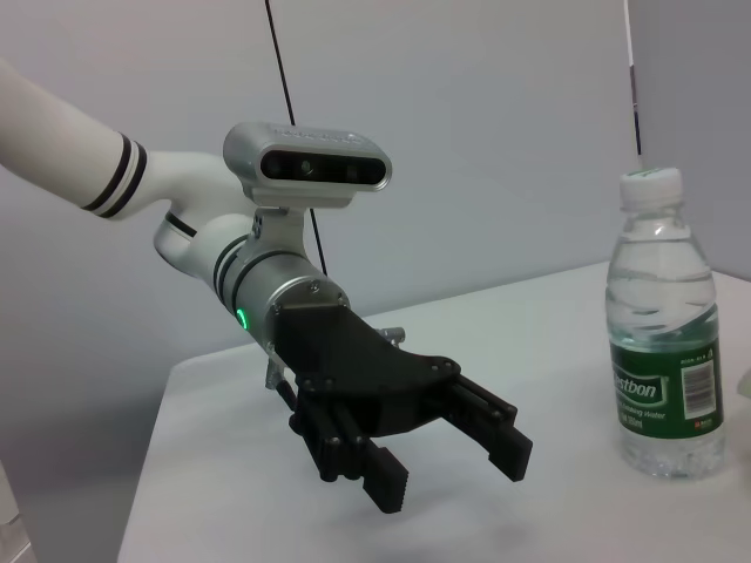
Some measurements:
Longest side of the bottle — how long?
17.7 cm
